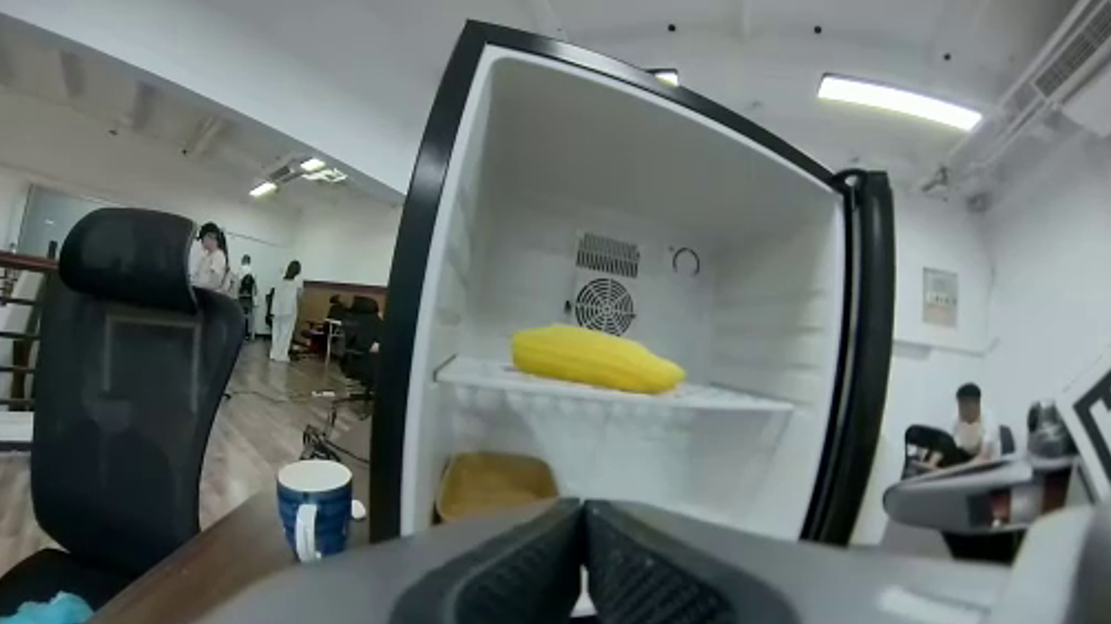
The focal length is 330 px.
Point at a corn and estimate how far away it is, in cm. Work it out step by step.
Location: (596, 357)
Edge pixels: (511, 343), (685, 374)
Size in the image = √((685 - 511)² + (374 - 343)²) = 177 px
Actual size ≈ 16.3 cm
Distance from the camera = focal length × actual size / size in the image = 330 × 16.3 / 177 = 30.4 cm
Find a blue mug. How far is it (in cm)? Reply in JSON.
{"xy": [315, 510], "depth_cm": 24.5}
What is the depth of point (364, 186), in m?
2.806
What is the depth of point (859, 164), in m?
2.599
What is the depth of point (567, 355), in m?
0.298
